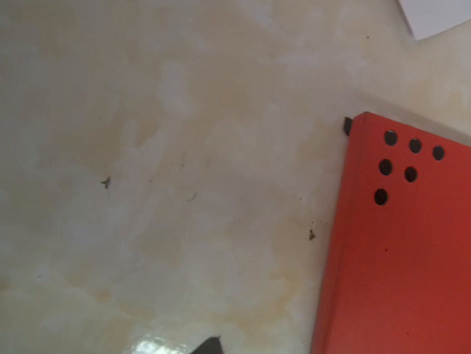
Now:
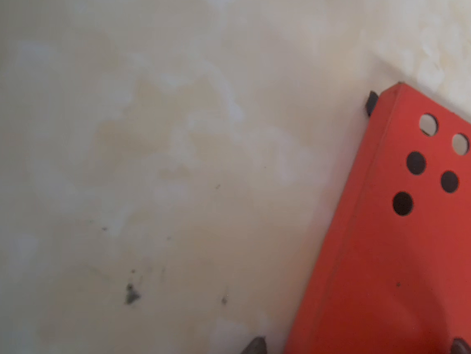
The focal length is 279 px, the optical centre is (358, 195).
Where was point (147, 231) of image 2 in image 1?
[320, 200]
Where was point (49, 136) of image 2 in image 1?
[279, 148]
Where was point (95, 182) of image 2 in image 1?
[298, 172]
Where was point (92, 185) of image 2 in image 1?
[296, 174]
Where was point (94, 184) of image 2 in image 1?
[297, 173]
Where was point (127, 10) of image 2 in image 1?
[312, 80]
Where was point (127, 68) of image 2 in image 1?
[311, 112]
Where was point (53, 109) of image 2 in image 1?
[281, 135]
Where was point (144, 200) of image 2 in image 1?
[319, 182]
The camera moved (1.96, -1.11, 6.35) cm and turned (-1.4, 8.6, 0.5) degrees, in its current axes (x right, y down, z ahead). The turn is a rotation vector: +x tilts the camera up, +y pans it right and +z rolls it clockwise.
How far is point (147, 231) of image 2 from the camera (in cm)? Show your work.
In image 1: (320, 200)
Lens distortion: small
Corrected for the turn = (320, 200) rotated by (1.4, -8.6, -0.5) degrees = (276, 194)
Disparity in x = 276 - 147 = 129 px
Pixels from centre = 276 - 358 = -82 px
Depth = (focal length × move right - pixels from centre × move ahead) / disparity = (279 × 1.96 - (-82) × 6.35) / 129 = (546.84 - (-520.7)) / 129 = 1067.54 / 129 = 8.3 cm
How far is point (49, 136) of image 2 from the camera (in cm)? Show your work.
In image 1: (279, 148)
Lens distortion: small
Corrected for the turn = (279, 148) rotated by (1.4, -8.6, -0.5) degrees = (230, 139)
Disparity in x = 230 - 49 = 181 px
Pixels from centre = 230 - 358 = -128 px
Depth = (focal length × move right - pixels from centre × move ahead) / disparity = (279 × 1.96 - (-128) × 6.35) / 181 = (546.84 - (-812.8)) / 181 = 1359.64 / 181 = 7.5 cm
